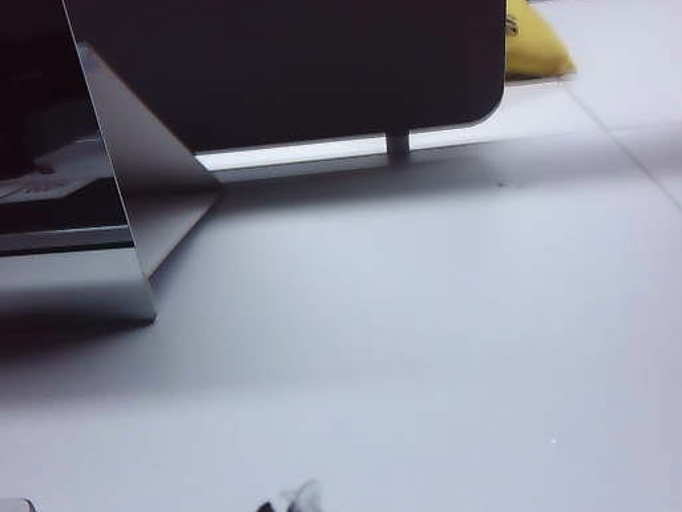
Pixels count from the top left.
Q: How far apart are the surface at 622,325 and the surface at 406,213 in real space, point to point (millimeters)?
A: Just about 212 mm.
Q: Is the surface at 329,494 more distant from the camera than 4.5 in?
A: Yes.
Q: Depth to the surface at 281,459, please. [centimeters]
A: The depth is 28.4 cm.
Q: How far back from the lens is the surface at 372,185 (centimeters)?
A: Looks like 56.8 cm.
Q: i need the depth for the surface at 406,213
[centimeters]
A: 51.0 cm from the camera.
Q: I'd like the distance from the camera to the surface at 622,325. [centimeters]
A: I'd estimate 34.1 cm.
